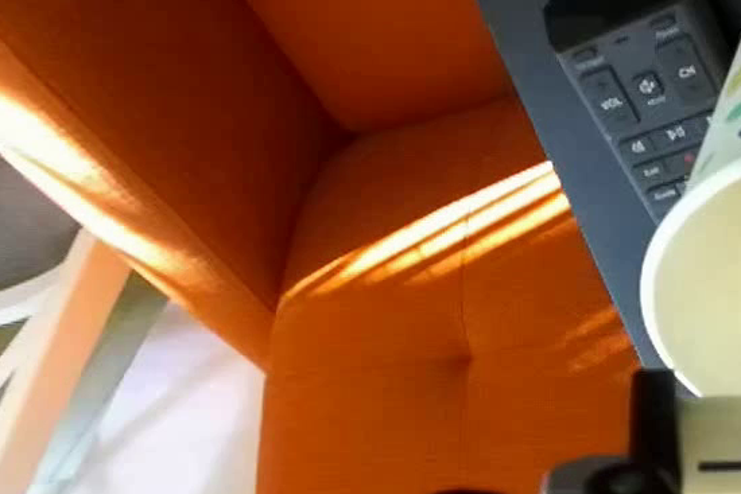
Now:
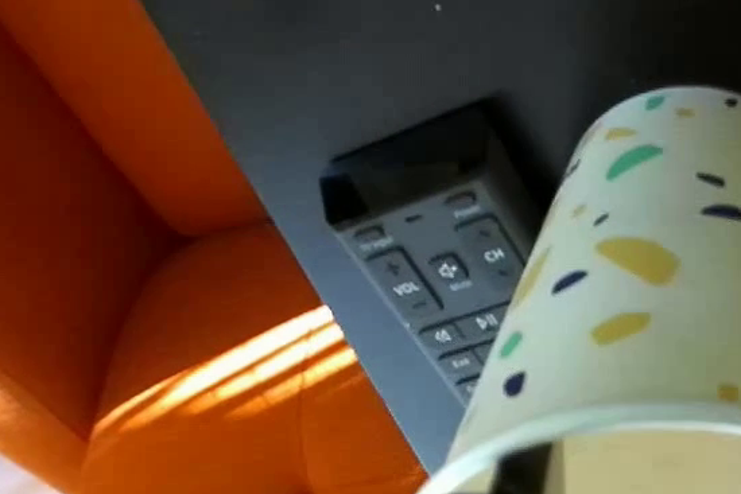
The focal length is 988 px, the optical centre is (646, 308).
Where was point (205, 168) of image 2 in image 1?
[372, 67]
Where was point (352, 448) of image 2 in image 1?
[508, 318]
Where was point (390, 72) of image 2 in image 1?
out of view
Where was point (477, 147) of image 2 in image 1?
out of view
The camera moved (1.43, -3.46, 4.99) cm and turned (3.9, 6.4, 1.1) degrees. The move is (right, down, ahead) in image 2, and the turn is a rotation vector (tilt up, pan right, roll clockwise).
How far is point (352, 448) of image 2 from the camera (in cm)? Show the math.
In image 1: (508, 318)
Lens distortion: small
Without the rotation = (508, 318) rotated by (-3.9, -6.4, -1.1) degrees = (393, 390)
Disparity in y = 390 − 448 = -58 px
Pixels from centre = 390 − 308 = 82 px
Depth = (focal length × move down − pixels from centre × move ahead) ÷ disparity = (988 × (-3.46) − 82 × 4.99) ÷ (-58) = (-3418.48 − 409.18) ÷ (-58) = -3827.66 ÷ (-58) = 66.0 cm
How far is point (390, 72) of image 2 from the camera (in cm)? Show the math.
In image 1: out of view, so can't triangulate
Depth by eye ≈ 21.6 cm
